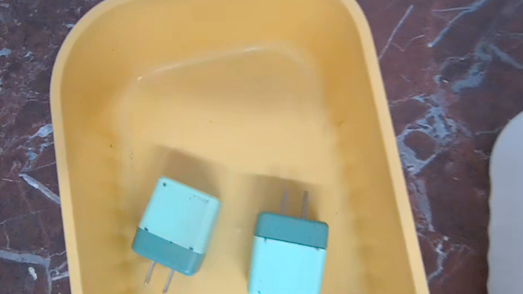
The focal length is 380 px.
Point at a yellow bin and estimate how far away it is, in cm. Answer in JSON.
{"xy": [212, 16], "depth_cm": 21.7}
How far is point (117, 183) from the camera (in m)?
0.24
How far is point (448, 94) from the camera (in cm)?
24.2
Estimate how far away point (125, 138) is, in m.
0.25
